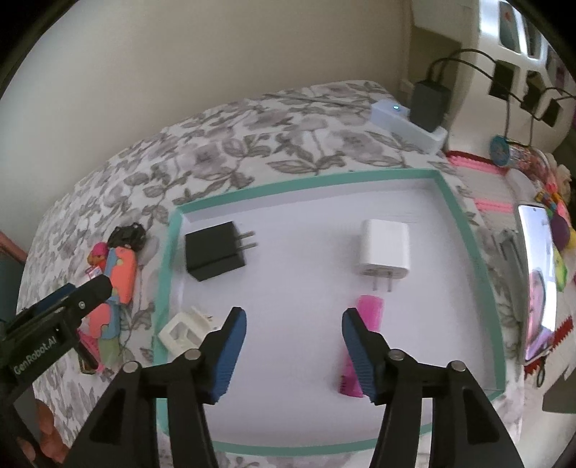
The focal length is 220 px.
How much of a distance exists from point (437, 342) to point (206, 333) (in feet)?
0.63

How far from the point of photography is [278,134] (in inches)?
11.05

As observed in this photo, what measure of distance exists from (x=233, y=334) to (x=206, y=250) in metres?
0.11

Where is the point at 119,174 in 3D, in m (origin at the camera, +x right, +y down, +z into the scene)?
(-0.377, -0.173, 0.353)

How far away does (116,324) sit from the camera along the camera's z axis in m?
0.20

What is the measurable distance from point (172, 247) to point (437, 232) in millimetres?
273

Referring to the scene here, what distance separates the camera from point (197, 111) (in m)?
0.41

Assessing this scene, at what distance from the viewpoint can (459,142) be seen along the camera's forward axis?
0.23 m

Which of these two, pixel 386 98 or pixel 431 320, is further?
pixel 386 98

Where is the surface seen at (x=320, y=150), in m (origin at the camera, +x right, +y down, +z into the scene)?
(0.037, -0.134, 0.265)

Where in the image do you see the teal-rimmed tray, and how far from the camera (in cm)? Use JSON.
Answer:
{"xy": [464, 230], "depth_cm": 16.4}

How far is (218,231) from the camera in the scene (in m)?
0.20

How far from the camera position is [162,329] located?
159mm

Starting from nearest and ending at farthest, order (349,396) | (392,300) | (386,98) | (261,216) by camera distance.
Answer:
1. (349,396)
2. (392,300)
3. (261,216)
4. (386,98)

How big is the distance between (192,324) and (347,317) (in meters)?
0.13

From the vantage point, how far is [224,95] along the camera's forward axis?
39.4 cm

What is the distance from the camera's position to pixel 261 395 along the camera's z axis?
0.15m
